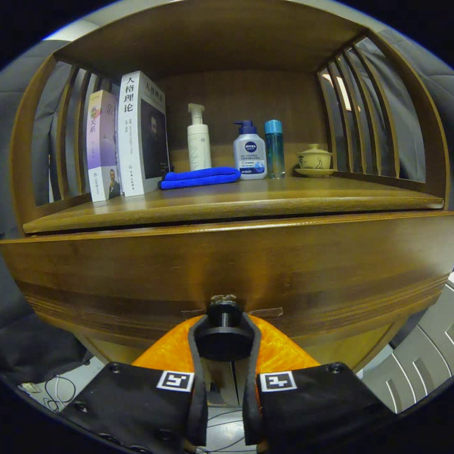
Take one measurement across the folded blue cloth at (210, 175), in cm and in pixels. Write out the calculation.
Actual size ≈ 13.2 cm
Edge pixels: (161, 181), (240, 173)
Size in the image = sqrt((240 - 161)^2 + (181 - 173)^2) = 79 px
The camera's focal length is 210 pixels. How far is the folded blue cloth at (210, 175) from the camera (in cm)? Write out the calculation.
Distance = focal length * actual size / size in the image = 210 * 13.2 / 79 = 35.1 cm
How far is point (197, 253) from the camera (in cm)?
13.1
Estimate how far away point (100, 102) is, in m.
0.223
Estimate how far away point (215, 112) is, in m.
0.416
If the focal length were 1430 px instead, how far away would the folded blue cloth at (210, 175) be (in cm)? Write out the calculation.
Distance = focal length * actual size / size in the image = 1430 * 13.2 / 79 = 238.9 cm
